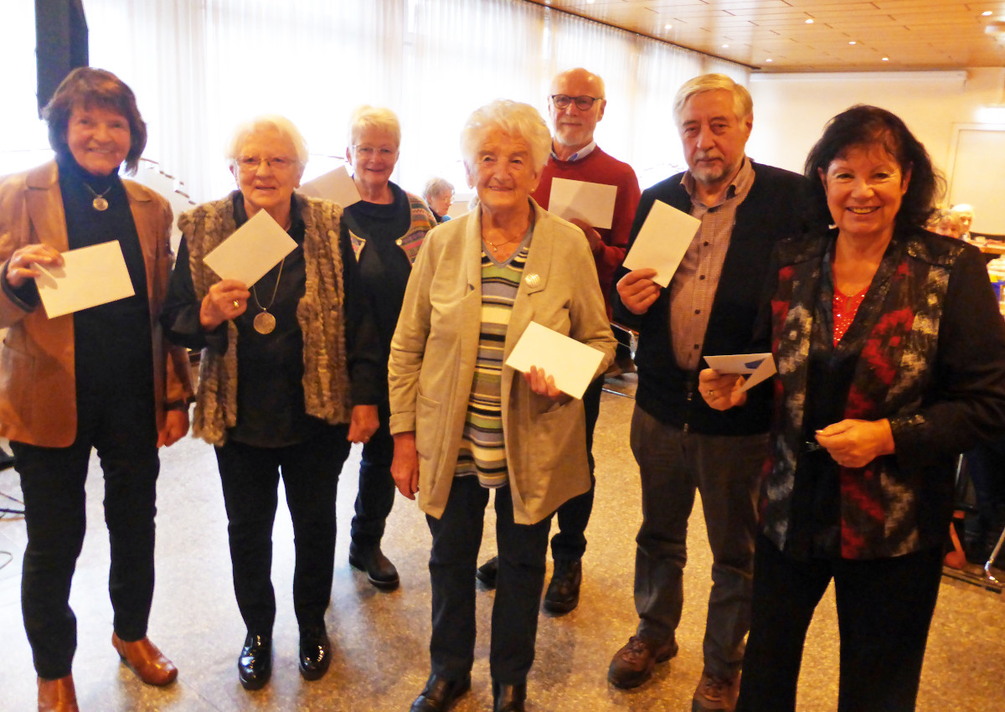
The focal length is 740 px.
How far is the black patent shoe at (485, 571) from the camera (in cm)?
270.9
